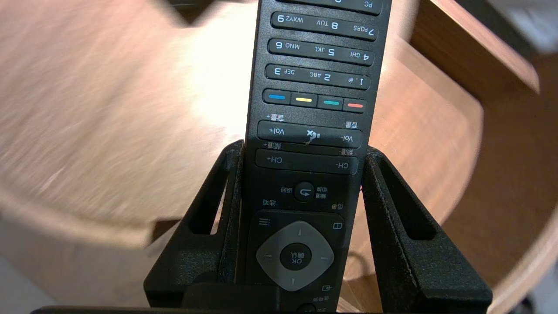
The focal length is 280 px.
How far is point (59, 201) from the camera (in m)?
0.20
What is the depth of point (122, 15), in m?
0.21
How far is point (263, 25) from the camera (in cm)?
9.4
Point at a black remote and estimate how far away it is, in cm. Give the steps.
Pixel: (320, 36)
Opposite edges: (246, 146), (364, 158)
Size in the image = √((364 - 246)² + (158 - 146)²) = 119 px
Physical size ≈ 4.2 cm
Depth = focal length × physical size / size in the image = 280 × 4.2 / 119 = 9.9 cm
